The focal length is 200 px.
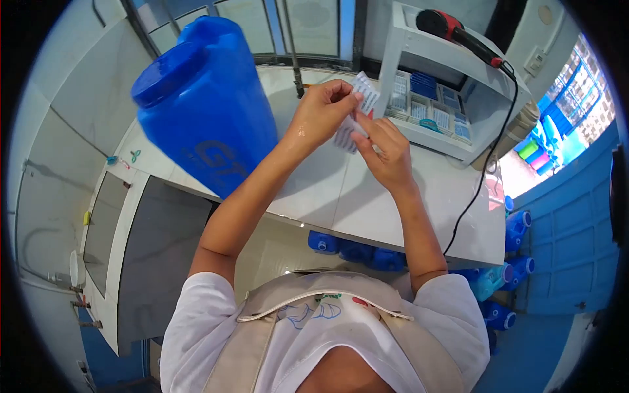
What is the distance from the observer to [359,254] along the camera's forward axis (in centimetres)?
99.0

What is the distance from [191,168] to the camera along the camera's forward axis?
0.988 ft

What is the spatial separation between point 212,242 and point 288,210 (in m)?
0.29

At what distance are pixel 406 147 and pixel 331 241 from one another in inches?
31.30

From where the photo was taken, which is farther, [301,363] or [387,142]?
[387,142]

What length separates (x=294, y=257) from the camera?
6.439ft

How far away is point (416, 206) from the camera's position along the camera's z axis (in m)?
0.29

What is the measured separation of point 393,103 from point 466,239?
18.02 inches

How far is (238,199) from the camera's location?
0.25 meters

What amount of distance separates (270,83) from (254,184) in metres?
0.63

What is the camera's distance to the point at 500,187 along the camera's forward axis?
52.2 centimetres

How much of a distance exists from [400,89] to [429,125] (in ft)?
0.54

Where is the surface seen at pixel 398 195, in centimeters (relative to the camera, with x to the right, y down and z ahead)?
(11.8, 0.0, 28.4)

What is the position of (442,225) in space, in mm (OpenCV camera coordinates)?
(346, 82, 488)

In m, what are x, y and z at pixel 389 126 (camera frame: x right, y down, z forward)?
(0.094, -0.094, 0.250)

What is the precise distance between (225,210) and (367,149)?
0.678 feet

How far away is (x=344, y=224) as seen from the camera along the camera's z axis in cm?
51.1

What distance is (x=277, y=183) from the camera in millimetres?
241

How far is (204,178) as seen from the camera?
333 mm
